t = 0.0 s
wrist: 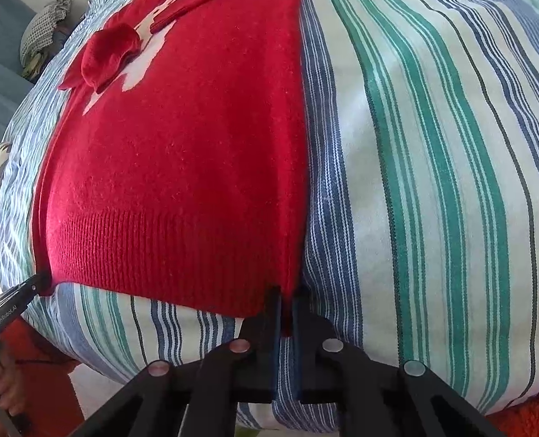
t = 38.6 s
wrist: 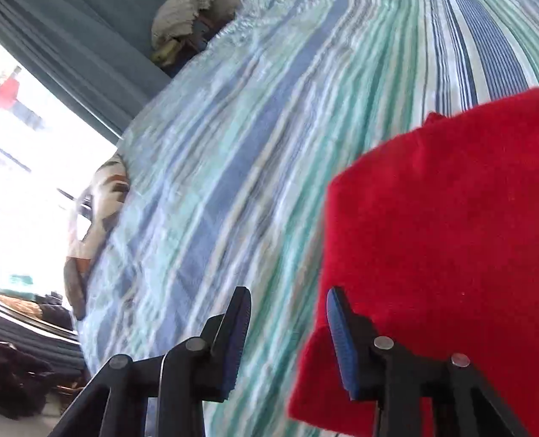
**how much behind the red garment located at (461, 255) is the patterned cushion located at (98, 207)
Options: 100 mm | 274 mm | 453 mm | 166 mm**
453 mm

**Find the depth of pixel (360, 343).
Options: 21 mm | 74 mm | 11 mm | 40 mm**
74 mm

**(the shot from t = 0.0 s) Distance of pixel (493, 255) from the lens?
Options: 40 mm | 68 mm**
68 mm

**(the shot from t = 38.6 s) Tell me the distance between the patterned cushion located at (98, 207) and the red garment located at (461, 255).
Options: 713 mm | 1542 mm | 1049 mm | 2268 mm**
713 mm

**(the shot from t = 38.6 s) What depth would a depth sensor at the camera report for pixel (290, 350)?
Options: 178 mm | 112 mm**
178 mm

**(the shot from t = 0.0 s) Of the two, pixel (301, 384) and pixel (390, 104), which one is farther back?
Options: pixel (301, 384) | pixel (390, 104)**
pixel (390, 104)

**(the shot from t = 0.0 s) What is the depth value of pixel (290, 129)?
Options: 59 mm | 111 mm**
111 mm

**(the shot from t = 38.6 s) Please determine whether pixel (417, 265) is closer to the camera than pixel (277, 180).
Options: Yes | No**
Yes

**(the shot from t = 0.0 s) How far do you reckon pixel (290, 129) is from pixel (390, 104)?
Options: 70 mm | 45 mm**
45 mm

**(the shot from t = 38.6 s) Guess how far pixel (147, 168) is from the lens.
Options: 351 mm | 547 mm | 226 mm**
547 mm

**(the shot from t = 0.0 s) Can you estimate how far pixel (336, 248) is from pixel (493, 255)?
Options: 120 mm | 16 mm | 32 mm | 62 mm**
62 mm

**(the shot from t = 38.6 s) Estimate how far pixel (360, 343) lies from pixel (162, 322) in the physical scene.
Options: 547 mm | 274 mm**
274 mm

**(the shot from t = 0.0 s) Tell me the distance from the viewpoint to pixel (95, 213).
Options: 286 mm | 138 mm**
138 mm

